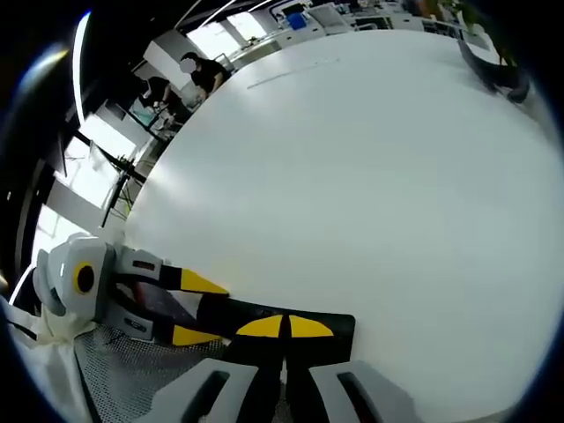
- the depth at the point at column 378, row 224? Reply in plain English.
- About 13.6 centimetres from the camera.
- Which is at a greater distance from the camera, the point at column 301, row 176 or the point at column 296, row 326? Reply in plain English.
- The point at column 301, row 176, I'd say.
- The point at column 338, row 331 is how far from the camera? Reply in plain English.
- I'd say 10.6 centimetres.
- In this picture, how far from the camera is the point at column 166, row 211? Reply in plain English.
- It's 35.1 centimetres away.
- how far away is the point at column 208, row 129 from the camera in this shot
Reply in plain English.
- I'd estimate 45.1 centimetres.
